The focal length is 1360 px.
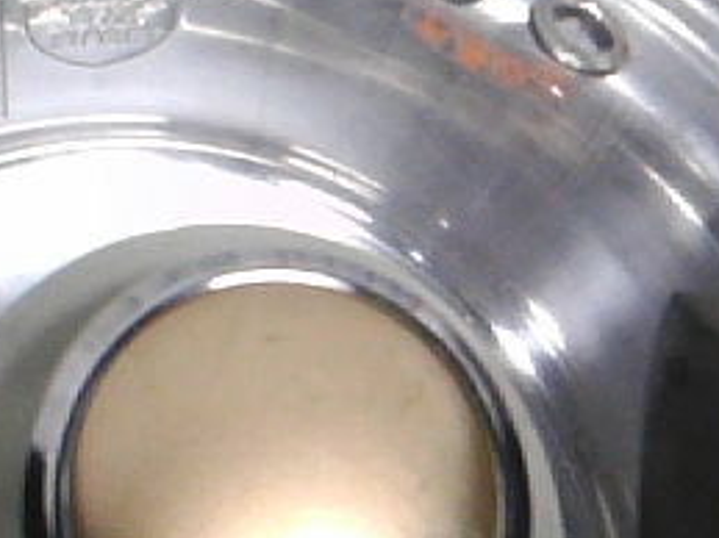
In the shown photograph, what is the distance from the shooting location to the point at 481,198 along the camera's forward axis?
0.244 metres

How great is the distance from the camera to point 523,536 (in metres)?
0.123

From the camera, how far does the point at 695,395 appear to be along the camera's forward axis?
11.0 cm

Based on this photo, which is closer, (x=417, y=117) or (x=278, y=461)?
(x=278, y=461)

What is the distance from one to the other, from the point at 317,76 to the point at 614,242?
5.8 centimetres

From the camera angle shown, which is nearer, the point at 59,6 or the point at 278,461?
the point at 278,461

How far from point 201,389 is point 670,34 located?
0.127 meters

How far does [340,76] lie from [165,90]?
1.28 inches

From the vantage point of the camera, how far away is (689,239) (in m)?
0.225

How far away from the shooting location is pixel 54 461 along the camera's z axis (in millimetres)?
117

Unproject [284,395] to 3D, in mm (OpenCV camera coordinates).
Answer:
(-7, 11, 121)

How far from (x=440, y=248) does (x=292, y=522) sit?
140mm

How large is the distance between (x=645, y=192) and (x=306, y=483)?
0.123 meters

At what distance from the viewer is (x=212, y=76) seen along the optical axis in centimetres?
24.1

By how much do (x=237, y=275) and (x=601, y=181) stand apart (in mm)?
117

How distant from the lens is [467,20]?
0.727 feet

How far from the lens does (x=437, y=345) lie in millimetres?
128

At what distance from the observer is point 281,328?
12.4 cm

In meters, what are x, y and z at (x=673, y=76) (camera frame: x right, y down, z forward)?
(0.050, -0.031, 0.219)

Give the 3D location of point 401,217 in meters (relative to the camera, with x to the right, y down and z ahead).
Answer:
(0.008, -0.010, 0.254)
